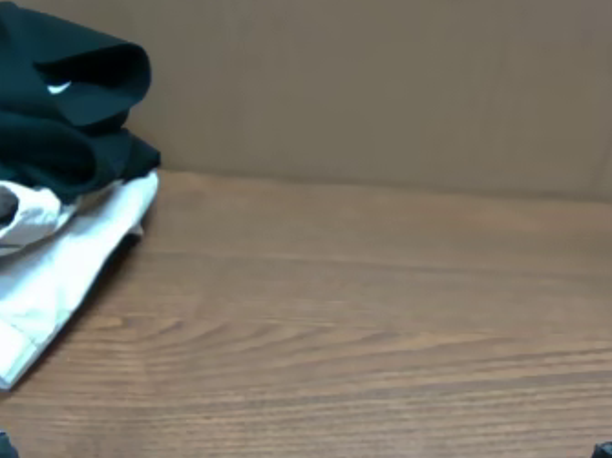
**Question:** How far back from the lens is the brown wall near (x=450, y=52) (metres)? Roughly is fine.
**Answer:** 0.56 metres

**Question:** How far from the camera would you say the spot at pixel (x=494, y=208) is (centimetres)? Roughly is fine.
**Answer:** 61 centimetres

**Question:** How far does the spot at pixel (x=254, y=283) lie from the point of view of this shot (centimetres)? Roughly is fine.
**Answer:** 45 centimetres

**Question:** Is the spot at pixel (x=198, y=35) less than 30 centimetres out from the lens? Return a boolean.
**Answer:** false

